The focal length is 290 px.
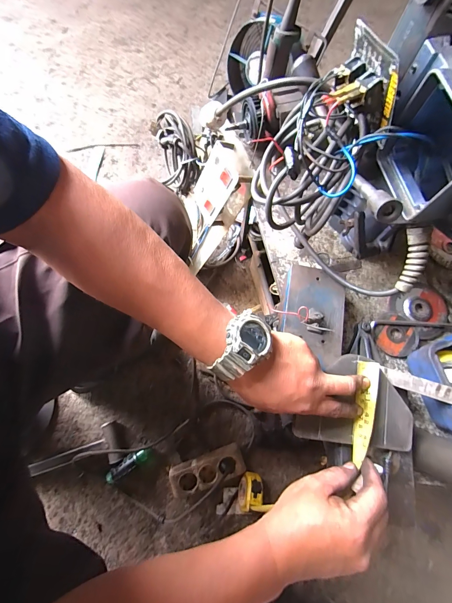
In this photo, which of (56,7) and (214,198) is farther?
(56,7)

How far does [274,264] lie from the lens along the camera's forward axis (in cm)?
47.9

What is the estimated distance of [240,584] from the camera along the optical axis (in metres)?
0.251

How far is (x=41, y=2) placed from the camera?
1058 millimetres

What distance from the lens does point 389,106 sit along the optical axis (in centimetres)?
28.9

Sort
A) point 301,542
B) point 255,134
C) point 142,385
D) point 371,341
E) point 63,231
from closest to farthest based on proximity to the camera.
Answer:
point 63,231 → point 301,542 → point 371,341 → point 255,134 → point 142,385

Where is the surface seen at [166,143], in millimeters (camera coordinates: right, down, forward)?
(-112, -298, 554)

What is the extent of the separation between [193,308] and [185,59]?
1.110 meters

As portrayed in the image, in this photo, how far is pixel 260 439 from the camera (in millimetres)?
655

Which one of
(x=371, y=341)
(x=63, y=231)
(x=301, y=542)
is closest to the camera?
(x=63, y=231)

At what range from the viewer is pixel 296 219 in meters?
0.403

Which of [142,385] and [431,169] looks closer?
[431,169]

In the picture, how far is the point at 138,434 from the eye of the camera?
67.2 cm

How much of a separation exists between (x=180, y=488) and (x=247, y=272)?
528 mm

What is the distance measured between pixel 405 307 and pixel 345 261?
115 mm

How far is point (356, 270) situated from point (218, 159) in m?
0.300

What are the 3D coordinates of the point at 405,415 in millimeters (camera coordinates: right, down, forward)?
(221, 140, 361)

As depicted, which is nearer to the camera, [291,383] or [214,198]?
[291,383]

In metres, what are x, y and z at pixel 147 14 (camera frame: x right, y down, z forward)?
(-0.281, -1.029, 1.050)

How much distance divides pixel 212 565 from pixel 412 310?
0.422 metres

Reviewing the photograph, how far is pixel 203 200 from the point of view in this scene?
0.558 m

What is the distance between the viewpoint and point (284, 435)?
0.648 m

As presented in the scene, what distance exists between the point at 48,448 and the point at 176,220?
0.621 m
